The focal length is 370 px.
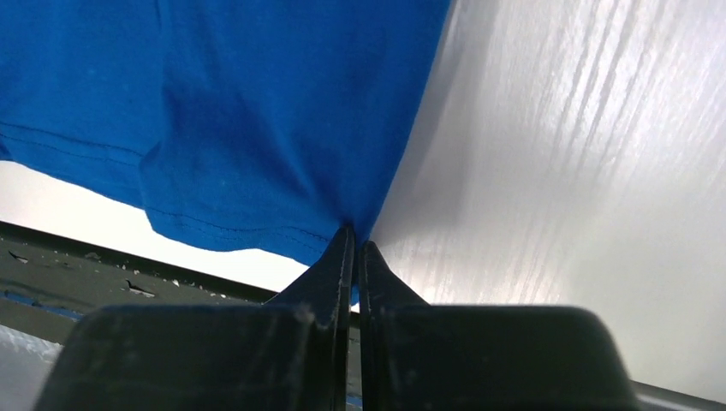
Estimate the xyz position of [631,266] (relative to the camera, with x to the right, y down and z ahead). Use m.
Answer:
(0.091, 0.021, 0.126)

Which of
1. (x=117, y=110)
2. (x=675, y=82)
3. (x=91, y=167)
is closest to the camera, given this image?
(x=675, y=82)

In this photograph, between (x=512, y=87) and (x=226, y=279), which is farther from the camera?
(x=226, y=279)

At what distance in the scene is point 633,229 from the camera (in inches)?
4.69

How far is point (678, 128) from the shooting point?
10.2cm

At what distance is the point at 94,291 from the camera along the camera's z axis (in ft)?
0.788

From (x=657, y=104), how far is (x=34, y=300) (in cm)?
37.7

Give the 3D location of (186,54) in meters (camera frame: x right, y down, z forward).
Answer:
(-0.063, -0.054, 0.130)

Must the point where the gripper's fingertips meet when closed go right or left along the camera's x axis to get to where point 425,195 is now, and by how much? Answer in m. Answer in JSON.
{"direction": "right", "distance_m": 0.025}

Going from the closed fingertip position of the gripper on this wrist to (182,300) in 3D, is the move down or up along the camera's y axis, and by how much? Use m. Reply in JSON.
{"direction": "down", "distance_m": 0.038}

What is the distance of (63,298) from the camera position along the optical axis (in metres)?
0.257

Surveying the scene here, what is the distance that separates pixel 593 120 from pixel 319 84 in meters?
0.084

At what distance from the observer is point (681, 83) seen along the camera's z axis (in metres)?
0.097

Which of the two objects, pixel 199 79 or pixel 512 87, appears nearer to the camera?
pixel 512 87

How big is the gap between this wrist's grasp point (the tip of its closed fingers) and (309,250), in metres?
0.022

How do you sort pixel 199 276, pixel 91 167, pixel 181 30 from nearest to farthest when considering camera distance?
pixel 181 30 → pixel 91 167 → pixel 199 276

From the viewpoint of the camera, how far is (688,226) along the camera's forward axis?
0.114 metres

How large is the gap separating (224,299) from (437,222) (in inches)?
5.06

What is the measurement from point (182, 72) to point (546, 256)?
0.148 meters

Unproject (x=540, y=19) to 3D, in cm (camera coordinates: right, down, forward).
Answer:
(4.7, -5.0, 9.8)

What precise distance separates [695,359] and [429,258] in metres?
0.104

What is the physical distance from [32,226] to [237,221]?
0.163 metres

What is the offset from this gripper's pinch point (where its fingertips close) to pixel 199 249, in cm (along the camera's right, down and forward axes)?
(-8.1, 0.5, 3.8)

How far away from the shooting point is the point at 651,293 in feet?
0.421

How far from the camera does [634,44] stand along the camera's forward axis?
0.313ft

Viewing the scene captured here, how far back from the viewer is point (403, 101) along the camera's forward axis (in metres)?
0.116

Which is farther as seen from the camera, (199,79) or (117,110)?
(117,110)
